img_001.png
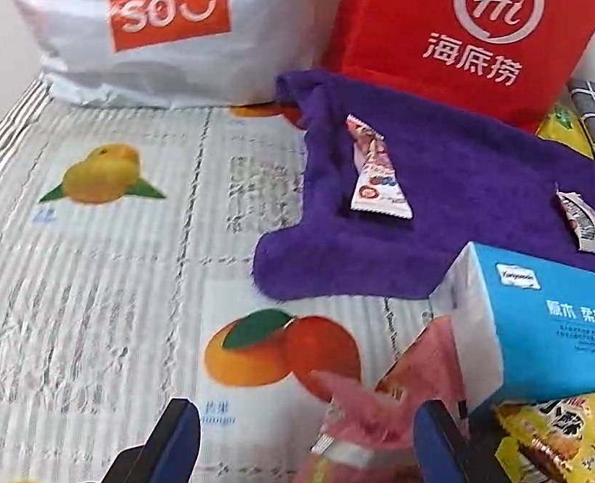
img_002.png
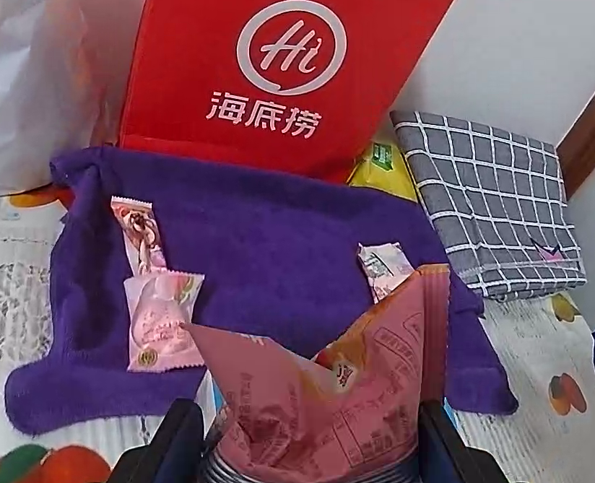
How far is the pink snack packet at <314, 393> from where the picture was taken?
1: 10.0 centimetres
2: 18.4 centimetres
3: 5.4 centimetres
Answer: 1
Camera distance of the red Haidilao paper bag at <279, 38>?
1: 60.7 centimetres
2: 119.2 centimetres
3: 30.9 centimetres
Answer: 3
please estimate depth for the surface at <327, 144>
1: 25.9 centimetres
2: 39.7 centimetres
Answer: 2
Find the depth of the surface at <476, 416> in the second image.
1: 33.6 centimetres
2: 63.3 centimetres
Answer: 1
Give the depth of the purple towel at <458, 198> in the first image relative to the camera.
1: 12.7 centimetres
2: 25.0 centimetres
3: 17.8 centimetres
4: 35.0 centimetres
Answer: 4
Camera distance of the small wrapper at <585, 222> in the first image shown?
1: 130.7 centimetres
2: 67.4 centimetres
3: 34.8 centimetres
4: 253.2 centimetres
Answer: 3
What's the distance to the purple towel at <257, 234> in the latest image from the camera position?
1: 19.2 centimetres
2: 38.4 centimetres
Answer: 2
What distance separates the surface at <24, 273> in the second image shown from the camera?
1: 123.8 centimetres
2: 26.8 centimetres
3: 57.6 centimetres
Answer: 2
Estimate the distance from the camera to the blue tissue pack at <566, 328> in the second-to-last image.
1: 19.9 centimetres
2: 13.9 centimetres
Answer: 1
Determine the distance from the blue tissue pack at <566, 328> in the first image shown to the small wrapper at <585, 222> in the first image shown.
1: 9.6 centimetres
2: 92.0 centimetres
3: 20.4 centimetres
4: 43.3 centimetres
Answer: 3
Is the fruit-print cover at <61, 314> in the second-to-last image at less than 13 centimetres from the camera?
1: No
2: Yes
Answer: 1
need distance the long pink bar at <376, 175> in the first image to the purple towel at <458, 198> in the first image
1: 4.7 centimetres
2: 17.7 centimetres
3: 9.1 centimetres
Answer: 3
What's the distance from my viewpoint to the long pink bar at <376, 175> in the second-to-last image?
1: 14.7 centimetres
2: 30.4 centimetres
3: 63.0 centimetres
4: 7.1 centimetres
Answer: 2
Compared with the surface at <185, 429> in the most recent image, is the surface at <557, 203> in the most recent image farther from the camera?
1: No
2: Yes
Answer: 2
